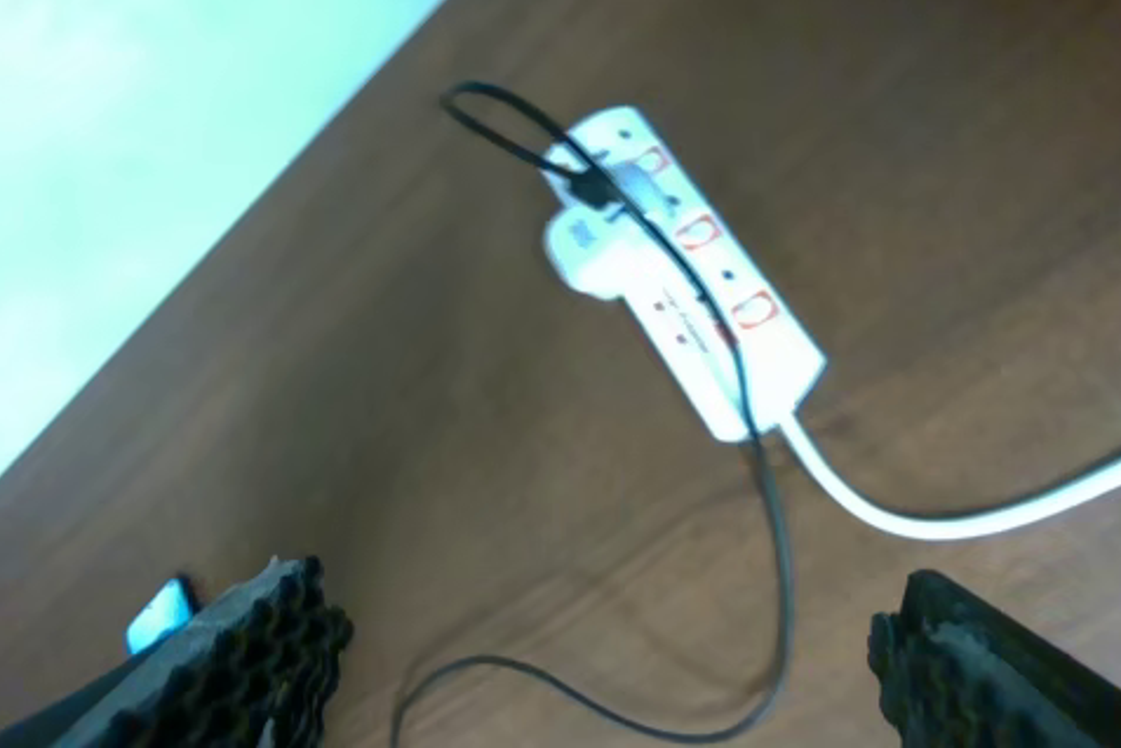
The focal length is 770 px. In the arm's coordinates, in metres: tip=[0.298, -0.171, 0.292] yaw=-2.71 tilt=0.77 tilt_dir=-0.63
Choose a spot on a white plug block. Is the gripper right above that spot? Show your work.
White plug block: at (612, 264)
Spot straight below the gripper: (897, 527)
Gap right in the image ≈ -0.126 m
Gap up in the image ≈ 0.132 m
Image right, in the arm's axes = (cos(yaw), sin(yaw)) = (cos(-2.71), sin(-2.71)) = (-0.908, -0.418)
Image up, in the arm's axes = (-sin(yaw), cos(yaw)) = (0.418, -0.908)
Move = gap right * image right + gap up * image up = -0.126 * (-0.908, -0.418) + 0.132 * (0.418, -0.908) = (0.170, -0.067) m
Target = tip + move = (0.298, -0.171) + (0.170, -0.067) = (0.468, -0.238) m
Distance to move = sqrt(0.170^2 + (-0.067)^2) = 0.183 m
Lined up (within 0.02 m)? 0.183 >= 0.02, so no
